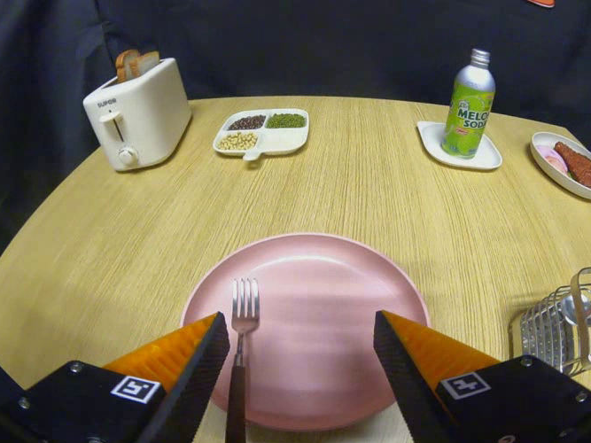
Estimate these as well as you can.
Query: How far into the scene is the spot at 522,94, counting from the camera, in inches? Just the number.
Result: 19.6
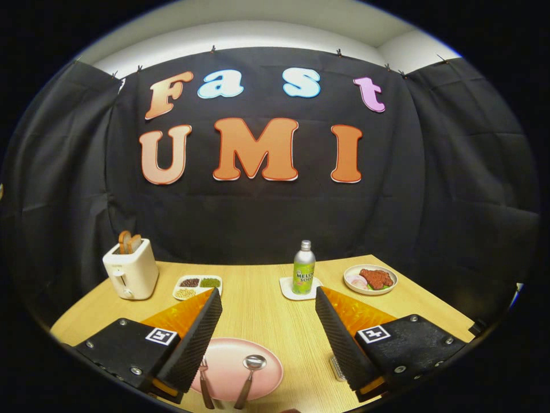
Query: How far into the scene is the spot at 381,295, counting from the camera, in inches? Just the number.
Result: 17.4
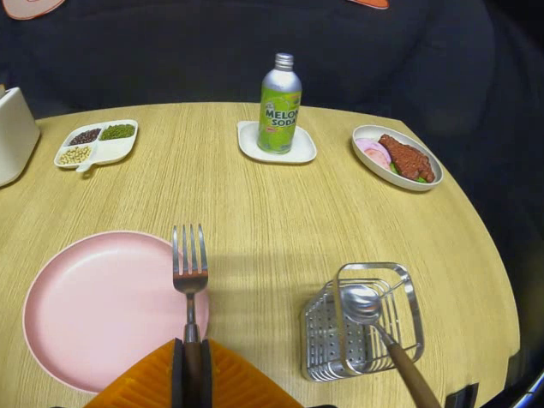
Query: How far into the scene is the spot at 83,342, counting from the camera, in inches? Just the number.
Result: 7.7
